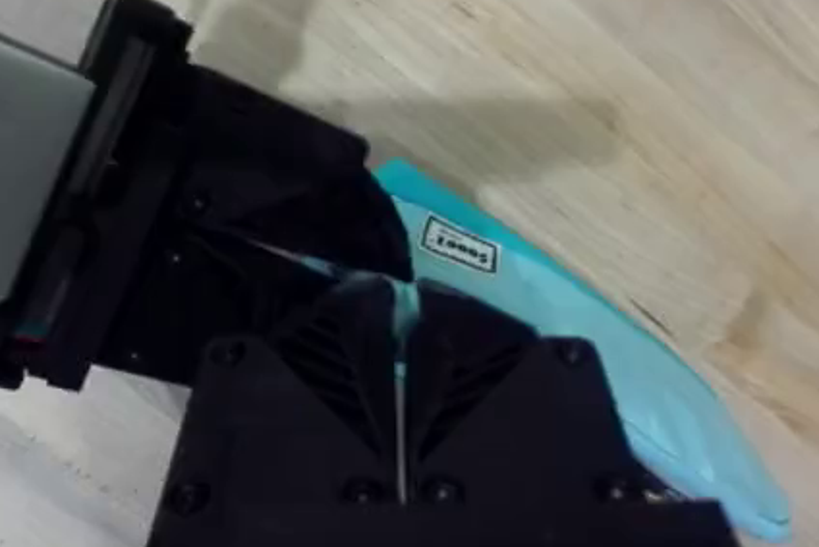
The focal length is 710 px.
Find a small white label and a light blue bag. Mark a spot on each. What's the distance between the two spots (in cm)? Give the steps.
Small white label: at (449, 240), depth ≈ 28.1 cm
Light blue bag: at (688, 443), depth ≈ 28.8 cm
Difference across the image ≈ 12.9 cm
Depth difference = 28.8 - 28.1 = 0.7 cm
Distance = √(difference across the image² + depth difference²) = √(12.9² + 0.7²) = 12.9 cm
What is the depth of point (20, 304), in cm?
16.5
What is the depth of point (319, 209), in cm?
21.2
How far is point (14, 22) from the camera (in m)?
0.314
